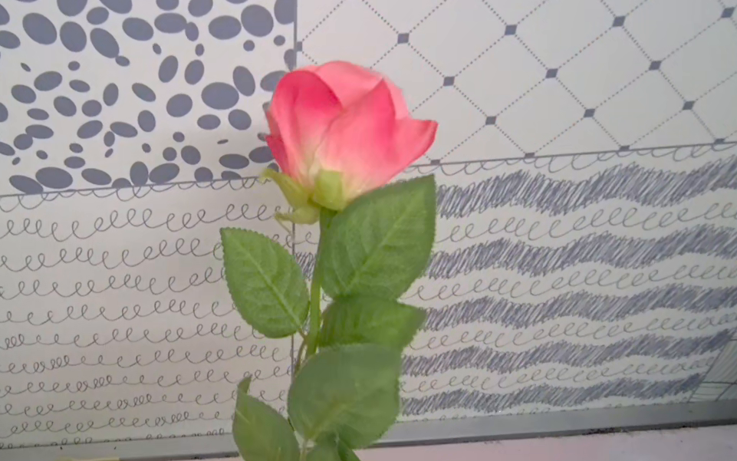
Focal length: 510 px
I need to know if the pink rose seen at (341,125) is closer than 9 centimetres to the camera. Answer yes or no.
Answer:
No.
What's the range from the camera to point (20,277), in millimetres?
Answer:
364 millimetres.
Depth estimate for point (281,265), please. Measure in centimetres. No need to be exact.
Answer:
23 centimetres.
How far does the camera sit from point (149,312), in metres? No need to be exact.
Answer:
0.41 metres.
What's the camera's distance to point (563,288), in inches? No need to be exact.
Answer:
20 inches.
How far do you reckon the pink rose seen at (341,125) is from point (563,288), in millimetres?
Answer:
353 millimetres.
